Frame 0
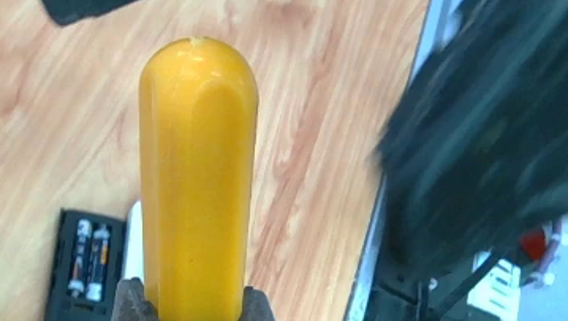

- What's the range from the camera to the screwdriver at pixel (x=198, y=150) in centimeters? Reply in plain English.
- The screwdriver at pixel (x=198, y=150) appears at a camera distance of 9.9 centimeters.
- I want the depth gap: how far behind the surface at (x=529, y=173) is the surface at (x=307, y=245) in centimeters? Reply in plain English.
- The surface at (x=307, y=245) sits deeper in the scene than the surface at (x=529, y=173), by 39.9 centimeters.
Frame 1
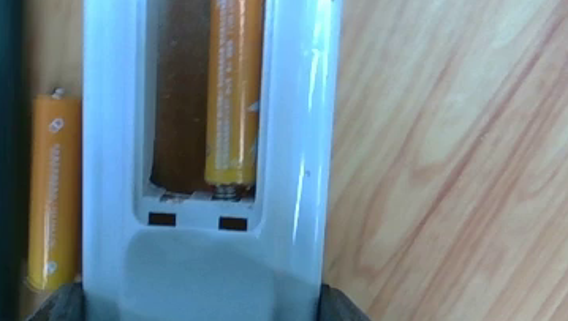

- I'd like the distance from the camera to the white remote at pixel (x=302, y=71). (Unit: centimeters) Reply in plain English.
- In camera coordinates, the white remote at pixel (x=302, y=71) has a depth of 12.7 centimeters.
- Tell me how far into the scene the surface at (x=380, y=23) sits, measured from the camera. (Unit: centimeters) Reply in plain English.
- Relative to the camera, the surface at (x=380, y=23) sits at a depth of 14.4 centimeters.
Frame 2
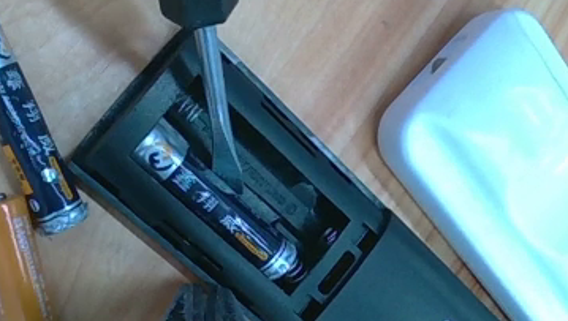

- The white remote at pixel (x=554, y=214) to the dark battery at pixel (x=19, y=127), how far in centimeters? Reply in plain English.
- Measured point to point, the white remote at pixel (x=554, y=214) and the dark battery at pixel (x=19, y=127) are 12.2 centimeters apart.
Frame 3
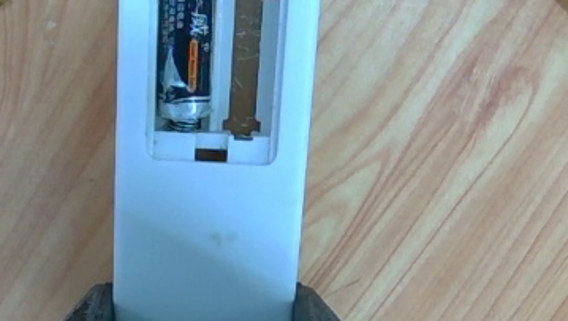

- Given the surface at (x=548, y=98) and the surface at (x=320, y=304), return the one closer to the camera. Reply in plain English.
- In the comparison between the surface at (x=548, y=98) and the surface at (x=320, y=304), the closer to the camera is the surface at (x=320, y=304).
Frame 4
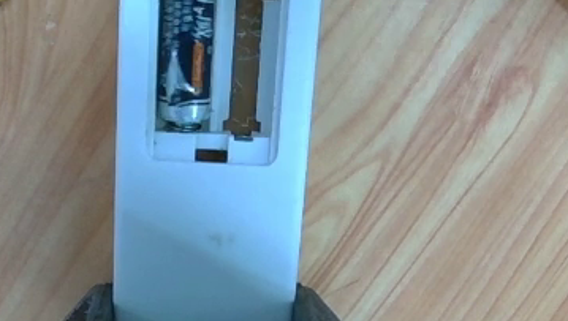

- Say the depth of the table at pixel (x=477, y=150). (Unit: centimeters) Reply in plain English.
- The distance between the lens and the table at pixel (x=477, y=150) is 15.4 centimeters.
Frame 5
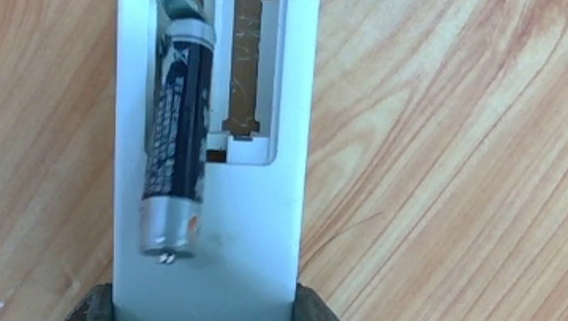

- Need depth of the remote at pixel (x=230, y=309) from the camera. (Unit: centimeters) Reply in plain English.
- In this image, the depth of the remote at pixel (x=230, y=309) is roughly 12.6 centimeters.
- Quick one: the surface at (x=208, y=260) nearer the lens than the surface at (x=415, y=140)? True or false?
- True.
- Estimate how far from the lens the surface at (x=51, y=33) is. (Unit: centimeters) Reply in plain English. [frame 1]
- The distance between the lens and the surface at (x=51, y=33) is 14.5 centimeters.
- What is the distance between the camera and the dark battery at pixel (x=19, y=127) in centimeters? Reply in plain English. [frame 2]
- From the look of it, the dark battery at pixel (x=19, y=127) is 12.5 centimeters from the camera.
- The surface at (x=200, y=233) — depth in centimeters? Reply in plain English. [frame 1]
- The camera is separated from the surface at (x=200, y=233) by 12.8 centimeters.
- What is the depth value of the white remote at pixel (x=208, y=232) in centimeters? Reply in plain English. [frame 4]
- Seen from the camera, the white remote at pixel (x=208, y=232) lies at a depth of 12.4 centimeters.
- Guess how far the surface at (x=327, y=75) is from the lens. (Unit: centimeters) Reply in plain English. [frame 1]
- From the lens, the surface at (x=327, y=75) is about 12.8 centimeters away.
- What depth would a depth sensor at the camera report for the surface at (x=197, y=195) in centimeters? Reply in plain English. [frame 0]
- The scene depth at the surface at (x=197, y=195) is 10.4 centimeters.
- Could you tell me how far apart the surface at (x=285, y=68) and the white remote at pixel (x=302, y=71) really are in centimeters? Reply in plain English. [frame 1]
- As the crow flies, the surface at (x=285, y=68) to the white remote at pixel (x=302, y=71) is 0.3 centimeters.
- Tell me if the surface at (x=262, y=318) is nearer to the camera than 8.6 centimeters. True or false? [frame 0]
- False.
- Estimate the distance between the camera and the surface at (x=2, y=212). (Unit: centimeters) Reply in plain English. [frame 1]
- From where the picture was taken, the surface at (x=2, y=212) is about 13.8 centimeters away.
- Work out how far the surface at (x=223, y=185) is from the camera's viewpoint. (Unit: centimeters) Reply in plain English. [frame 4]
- Looking through the camera, the surface at (x=223, y=185) is about 12.3 centimeters away.
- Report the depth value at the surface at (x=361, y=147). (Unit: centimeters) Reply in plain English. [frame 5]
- The camera sees the surface at (x=361, y=147) at a depth of 15.0 centimeters.
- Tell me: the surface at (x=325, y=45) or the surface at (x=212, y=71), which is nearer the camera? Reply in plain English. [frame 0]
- For the surface at (x=325, y=45) versus the surface at (x=212, y=71), closer to the camera is the surface at (x=212, y=71).
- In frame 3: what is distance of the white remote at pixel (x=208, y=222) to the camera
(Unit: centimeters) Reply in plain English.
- The white remote at pixel (x=208, y=222) lies at roughly 12.4 centimeters from the camera.
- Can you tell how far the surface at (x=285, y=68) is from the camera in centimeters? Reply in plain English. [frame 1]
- From where the picture was taken, the surface at (x=285, y=68) is about 12.6 centimeters away.
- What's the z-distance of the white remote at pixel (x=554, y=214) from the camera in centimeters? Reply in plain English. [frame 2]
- The camera sees the white remote at pixel (x=554, y=214) at a depth of 16.8 centimeters.
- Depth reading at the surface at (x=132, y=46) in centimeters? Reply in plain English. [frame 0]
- The surface at (x=132, y=46) is at a depth of 46.6 centimeters.
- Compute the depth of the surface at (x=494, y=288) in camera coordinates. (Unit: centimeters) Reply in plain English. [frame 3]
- Seen from the camera, the surface at (x=494, y=288) lies at a depth of 16.0 centimeters.
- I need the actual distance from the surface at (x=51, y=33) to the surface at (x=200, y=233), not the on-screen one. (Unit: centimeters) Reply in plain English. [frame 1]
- distance from the surface at (x=51, y=33) to the surface at (x=200, y=233) is roughly 5.6 centimeters
